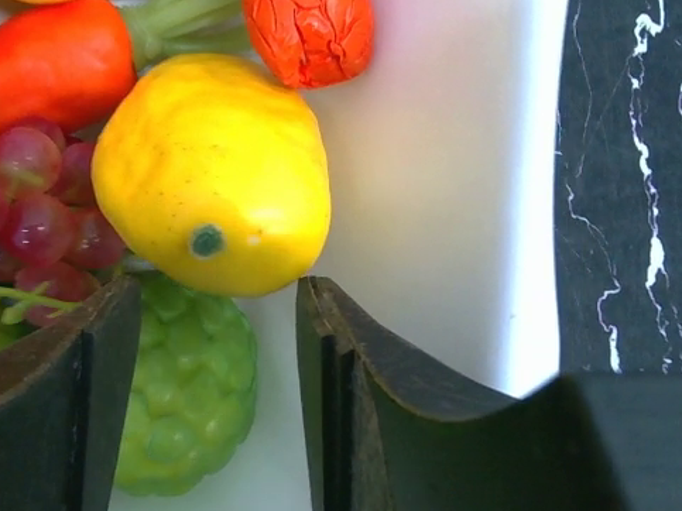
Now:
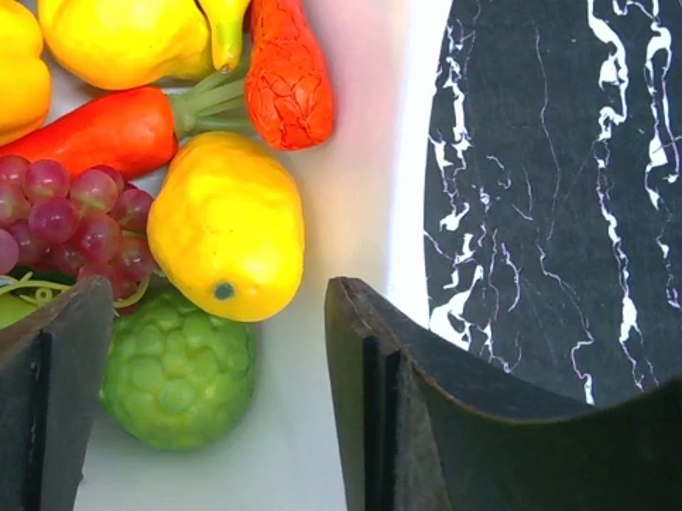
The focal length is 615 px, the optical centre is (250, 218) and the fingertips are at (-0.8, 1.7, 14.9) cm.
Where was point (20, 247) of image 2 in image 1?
out of view
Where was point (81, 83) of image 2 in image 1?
out of view
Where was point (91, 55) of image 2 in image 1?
out of view
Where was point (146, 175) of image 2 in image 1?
[94, 123]
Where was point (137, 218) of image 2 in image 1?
[85, 180]
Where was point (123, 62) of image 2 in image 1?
out of view
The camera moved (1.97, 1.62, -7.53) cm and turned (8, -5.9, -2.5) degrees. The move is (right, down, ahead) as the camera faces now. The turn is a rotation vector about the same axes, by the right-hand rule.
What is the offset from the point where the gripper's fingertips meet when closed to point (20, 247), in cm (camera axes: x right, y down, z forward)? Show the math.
Match in image 1: out of view, so can't triangulate
Depth by eye ~ 22.8 cm
Right of the camera = (x - centre x) * depth / focal length = (20 - 250) * 22.8 / 615 = -8.5 cm
Down from the camera = (y - centre y) * depth / focal length = (247 - 218) * 22.8 / 615 = 1.1 cm
Offset = (right, down, depth) - fingertips = (-8.5, 1.1, 22.8) - (-0.8, 1.7, 14.9) = (-7.7, -0.6, 7.9) cm
Would closing now pinch that exact spot? no
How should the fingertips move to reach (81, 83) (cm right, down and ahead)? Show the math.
Match in image 1: out of view, so can't triangulate
Depth by eye ~ 28.7 cm
Right of the camera = (x - centre x) * depth / focal length = (81 - 250) * 28.7 / 615 = -7.9 cm
Down from the camera = (y - centre y) * depth / focal length = (83 - 218) * 28.7 / 615 = -6.3 cm
Offset = (right, down, depth) - fingertips = (-7.9, -6.3, 28.7) - (-0.8, 1.7, 14.9) = (-7.1, -8.0, 13.8) cm
Would closing now pinch that exact spot? no
